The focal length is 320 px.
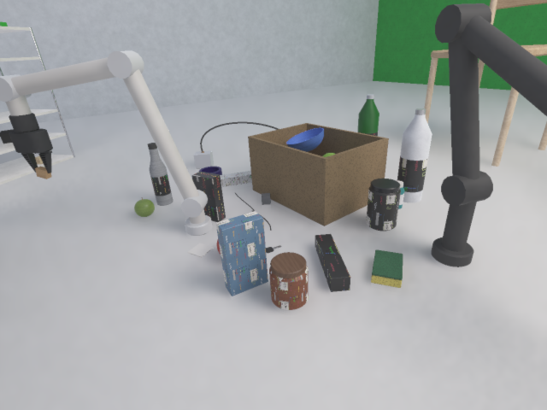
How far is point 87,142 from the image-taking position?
7.266 feet

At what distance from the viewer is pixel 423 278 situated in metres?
0.755

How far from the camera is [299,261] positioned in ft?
2.204

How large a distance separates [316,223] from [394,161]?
70.0cm

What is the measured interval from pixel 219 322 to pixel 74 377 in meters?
0.268

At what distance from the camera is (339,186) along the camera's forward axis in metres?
0.981

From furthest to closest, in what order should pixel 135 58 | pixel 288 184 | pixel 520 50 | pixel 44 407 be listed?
pixel 288 184, pixel 135 58, pixel 520 50, pixel 44 407

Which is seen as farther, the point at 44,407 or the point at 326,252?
the point at 326,252

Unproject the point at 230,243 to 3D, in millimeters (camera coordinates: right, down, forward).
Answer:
(-92, 81, 676)

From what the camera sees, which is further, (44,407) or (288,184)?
(288,184)

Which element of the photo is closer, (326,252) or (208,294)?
(208,294)

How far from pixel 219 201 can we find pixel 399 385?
2.346 ft

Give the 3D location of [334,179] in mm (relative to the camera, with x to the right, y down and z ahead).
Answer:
(184, -76, 955)

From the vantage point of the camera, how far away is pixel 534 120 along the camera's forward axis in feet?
6.827

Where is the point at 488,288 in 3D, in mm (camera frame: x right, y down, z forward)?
(482, 187, 712)

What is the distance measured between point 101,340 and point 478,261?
2.904 feet

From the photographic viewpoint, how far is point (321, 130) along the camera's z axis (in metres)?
1.217

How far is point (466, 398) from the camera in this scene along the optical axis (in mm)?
497

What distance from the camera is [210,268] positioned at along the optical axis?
83.3 cm

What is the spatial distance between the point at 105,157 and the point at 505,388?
1975 mm

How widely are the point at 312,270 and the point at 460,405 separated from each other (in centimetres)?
39.4

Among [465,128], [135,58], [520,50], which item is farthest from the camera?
[135,58]

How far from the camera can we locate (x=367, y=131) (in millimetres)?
1385
